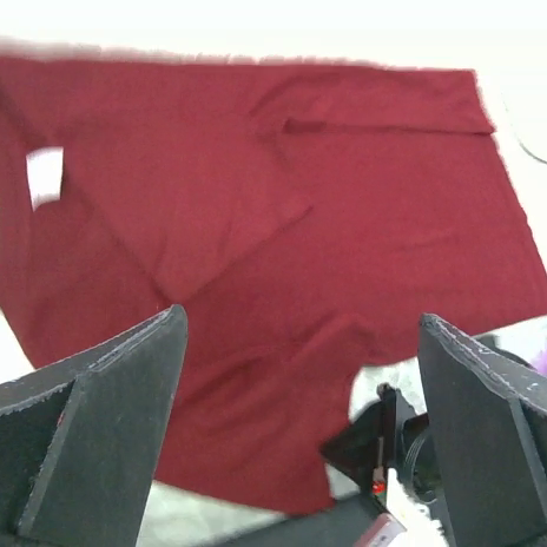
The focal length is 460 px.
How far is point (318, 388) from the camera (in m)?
0.437
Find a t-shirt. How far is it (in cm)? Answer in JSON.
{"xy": [297, 205], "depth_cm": 48.9}
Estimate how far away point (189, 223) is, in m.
0.428
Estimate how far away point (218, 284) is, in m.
0.425
